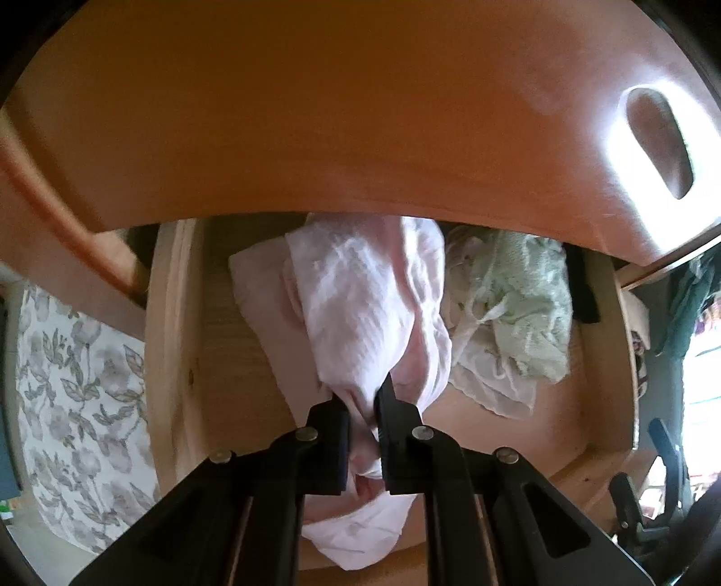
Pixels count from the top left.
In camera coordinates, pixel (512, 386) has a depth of 167 millimetres.
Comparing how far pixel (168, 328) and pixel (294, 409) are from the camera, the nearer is pixel (168, 328).
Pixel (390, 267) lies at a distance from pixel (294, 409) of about 82 millimetres.
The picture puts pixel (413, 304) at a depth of 103 millimetres.
